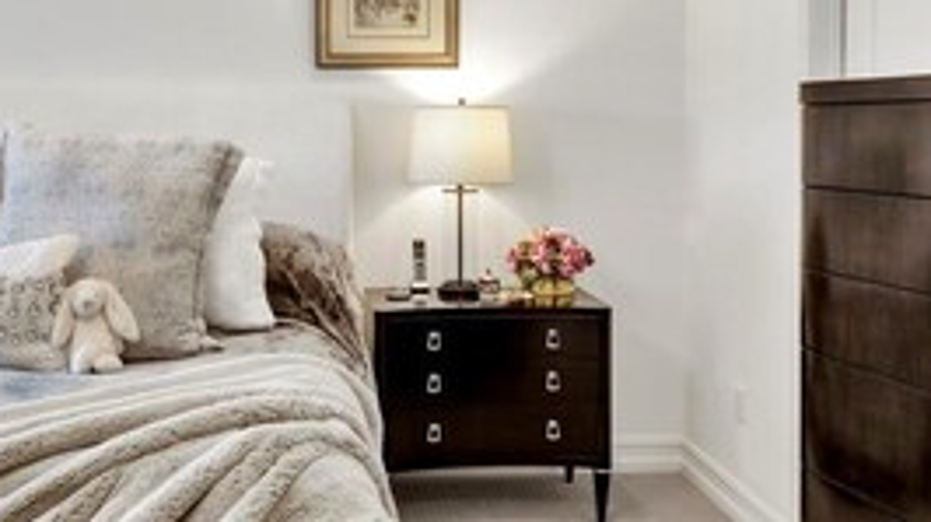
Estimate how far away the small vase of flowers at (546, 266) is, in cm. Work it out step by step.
Edge pixels: (506, 263), (596, 263)
True size: about 27.7 cm
Apparent size = 596 - 506 = 90 px
Focal length: about 1140 px
Distance = focal length * true size / apparent size = 1140 * 27.7 / 90 = 350.9 cm
